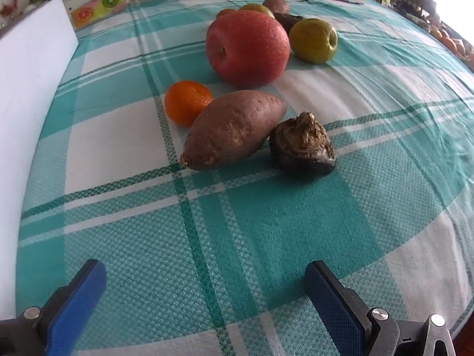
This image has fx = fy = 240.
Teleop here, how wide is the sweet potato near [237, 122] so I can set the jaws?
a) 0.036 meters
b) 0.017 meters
a) 0.036 meters
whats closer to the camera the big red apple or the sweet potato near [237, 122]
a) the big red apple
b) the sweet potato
b) the sweet potato
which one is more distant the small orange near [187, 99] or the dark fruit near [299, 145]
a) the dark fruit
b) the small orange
b) the small orange
